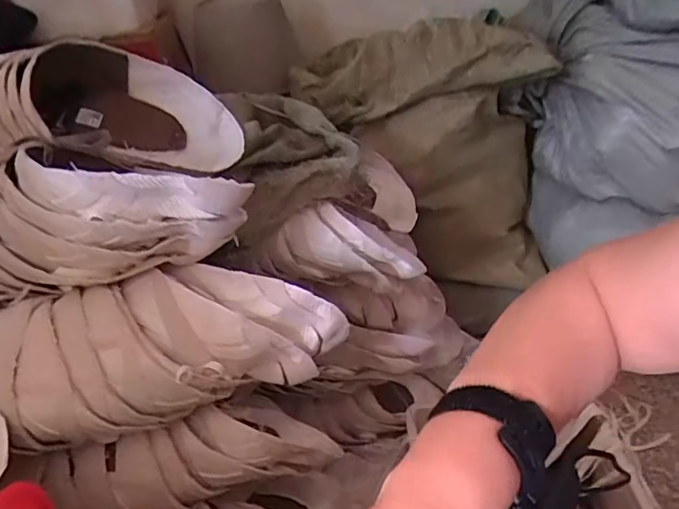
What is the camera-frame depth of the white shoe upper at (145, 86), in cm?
62.1
